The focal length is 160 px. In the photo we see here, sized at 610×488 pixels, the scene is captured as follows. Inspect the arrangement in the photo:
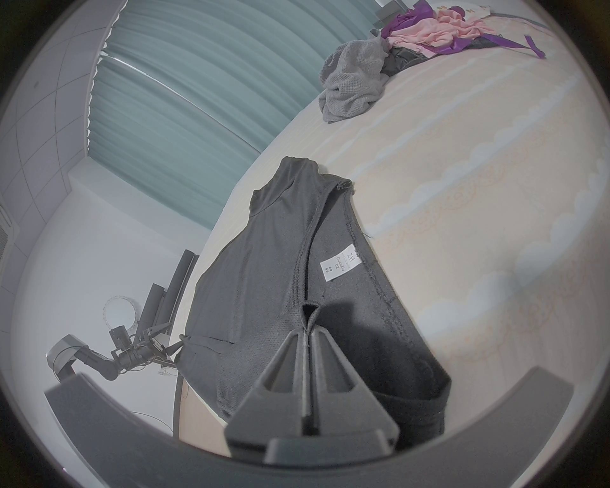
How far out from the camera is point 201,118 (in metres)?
1.167

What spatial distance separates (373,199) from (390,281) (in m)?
0.073

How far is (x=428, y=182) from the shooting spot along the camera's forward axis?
0.099 m

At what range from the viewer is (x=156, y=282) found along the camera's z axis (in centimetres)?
165.8

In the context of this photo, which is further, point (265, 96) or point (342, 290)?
point (265, 96)

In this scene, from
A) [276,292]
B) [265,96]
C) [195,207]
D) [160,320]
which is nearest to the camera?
[276,292]

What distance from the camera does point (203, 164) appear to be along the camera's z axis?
1.578m

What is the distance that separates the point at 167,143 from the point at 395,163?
7.224ft

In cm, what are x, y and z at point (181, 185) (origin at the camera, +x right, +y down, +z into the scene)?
(-159.2, -76.5, 176.5)

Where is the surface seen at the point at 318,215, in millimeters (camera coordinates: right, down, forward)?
(14, -29, 161)

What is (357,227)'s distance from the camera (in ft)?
0.412

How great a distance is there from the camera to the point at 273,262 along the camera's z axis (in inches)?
7.80

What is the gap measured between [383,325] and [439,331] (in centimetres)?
3.0

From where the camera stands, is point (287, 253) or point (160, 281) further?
point (160, 281)

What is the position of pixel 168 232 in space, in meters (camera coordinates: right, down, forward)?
(-1.930, -0.169, 1.927)

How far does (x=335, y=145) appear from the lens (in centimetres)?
23.6

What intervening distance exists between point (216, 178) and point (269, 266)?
2.005m

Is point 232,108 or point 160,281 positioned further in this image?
point 160,281

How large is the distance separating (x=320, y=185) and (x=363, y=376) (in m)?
0.175

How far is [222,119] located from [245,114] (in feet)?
0.762

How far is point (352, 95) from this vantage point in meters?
0.206

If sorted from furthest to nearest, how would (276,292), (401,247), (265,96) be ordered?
(265,96) > (276,292) > (401,247)

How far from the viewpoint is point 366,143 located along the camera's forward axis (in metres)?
0.177
